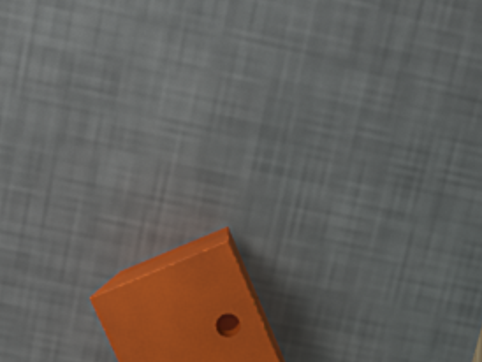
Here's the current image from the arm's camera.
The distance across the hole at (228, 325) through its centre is 0.01 metres.
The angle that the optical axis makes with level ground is 88 degrees.
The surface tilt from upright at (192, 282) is 90 degrees.
